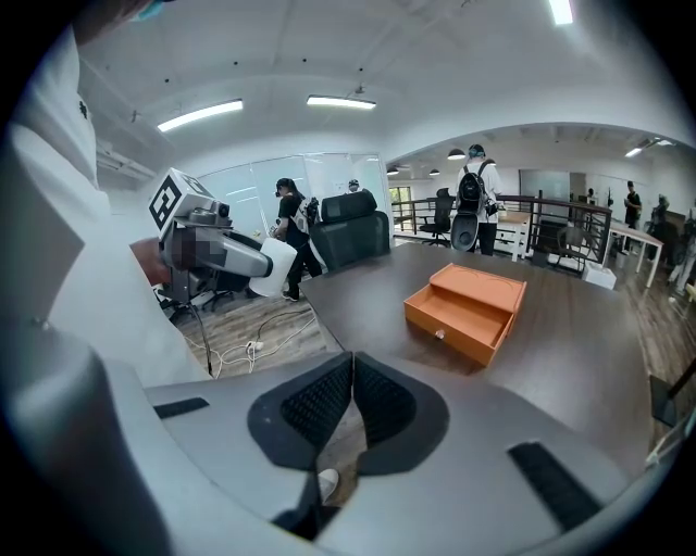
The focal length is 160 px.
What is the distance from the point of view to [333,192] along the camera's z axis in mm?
3518

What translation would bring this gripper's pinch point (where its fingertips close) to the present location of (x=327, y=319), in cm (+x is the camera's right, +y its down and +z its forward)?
(-6.4, 9.1, 40.7)

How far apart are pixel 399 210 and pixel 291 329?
410.6 cm

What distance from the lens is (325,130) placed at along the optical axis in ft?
9.705

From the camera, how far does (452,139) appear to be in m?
2.391

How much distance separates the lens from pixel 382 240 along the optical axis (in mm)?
1104

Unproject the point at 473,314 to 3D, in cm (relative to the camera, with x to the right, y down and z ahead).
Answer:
(33.6, 10.8, 38.0)

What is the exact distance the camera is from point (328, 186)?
3429 mm

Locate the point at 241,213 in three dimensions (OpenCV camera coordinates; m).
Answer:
(-2.098, -1.196, 2.748)

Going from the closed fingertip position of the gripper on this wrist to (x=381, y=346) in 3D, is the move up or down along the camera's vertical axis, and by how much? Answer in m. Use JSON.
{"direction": "down", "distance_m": 0.122}

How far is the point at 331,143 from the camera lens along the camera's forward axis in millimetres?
3126

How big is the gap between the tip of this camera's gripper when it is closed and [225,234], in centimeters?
20.9

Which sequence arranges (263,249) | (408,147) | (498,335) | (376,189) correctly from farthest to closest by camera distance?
(376,189), (408,147), (498,335), (263,249)

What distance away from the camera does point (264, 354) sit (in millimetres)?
1379

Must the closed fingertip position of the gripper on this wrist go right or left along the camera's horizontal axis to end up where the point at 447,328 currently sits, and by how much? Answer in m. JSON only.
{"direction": "right", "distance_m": 0.222}

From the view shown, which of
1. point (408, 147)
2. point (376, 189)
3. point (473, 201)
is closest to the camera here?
point (473, 201)

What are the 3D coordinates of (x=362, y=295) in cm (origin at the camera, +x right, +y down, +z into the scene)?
(4.7, 7.9, 61.1)

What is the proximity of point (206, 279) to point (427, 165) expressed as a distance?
18.194 feet

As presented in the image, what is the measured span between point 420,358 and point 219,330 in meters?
2.483

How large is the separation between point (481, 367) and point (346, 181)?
13.516 ft

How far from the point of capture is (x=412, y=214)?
408.8 centimetres

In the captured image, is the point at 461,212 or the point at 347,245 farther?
the point at 461,212

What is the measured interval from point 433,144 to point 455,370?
4.152 m

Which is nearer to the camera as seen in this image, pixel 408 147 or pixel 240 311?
pixel 240 311

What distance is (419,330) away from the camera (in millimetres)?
395

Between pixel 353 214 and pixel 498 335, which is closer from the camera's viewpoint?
pixel 498 335

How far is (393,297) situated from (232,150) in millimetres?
3850
